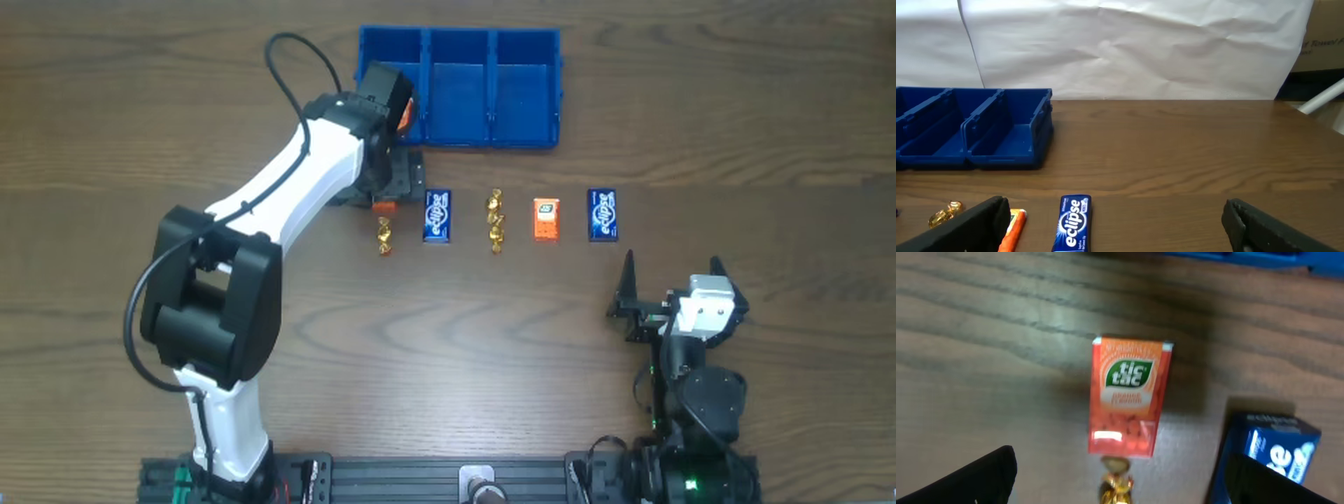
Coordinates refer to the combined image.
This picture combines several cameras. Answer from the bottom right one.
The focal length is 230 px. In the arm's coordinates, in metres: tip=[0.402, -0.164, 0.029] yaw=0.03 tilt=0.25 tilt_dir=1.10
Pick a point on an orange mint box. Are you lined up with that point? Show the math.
Orange mint box: at (1129, 395)
Where the gripper would land: (1112, 430)
Gap right in the image ~ 0.009 m
Gap up in the image ~ 0.022 m
Image right, in the arm's axes = (cos(yaw), sin(yaw)) = (cos(0.03), sin(0.03)) = (1.000, 0.030)
Image up, in the arm's axes = (-sin(yaw), cos(yaw)) = (-0.030, 1.000)
Move = gap right * image right + gap up * image up = 0.009 * (1.000, 0.030) + 0.022 * (-0.030, 1.000) = (0.008, 0.022) m
Goal = tip + move = (0.402, -0.164) + (0.008, 0.022) = (0.410, -0.142) m
Length of the move = sqrt(0.008**2 + 0.022**2) = 0.023 m
Lined up (within 0.02 m)? 0.023 >= 0.02, so no
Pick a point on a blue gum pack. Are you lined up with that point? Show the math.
Blue gum pack: at (1266, 444)
Where the gripper would land: (1112, 430)
Gap right in the image ~ 0.079 m
Gap up in the image ~ -0.003 m
Image right, in the arm's axes = (cos(yaw), sin(yaw)) = (cos(0.03), sin(0.03)) = (1.000, 0.030)
Image up, in the arm's axes = (-sin(yaw), cos(yaw)) = (-0.030, 1.000)
Move = gap right * image right + gap up * image up = 0.079 * (1.000, 0.030) + (-0.003) * (-0.030, 1.000) = (0.079, -0.001) m
Goal = tip + move = (0.402, -0.164) + (0.079, -0.001) = (0.481, -0.165) m
Length of the move = sqrt(0.079**2 + (-0.001)**2) = 0.079 m
Lined up (within 0.02 m)? 0.079 >= 0.02, so no
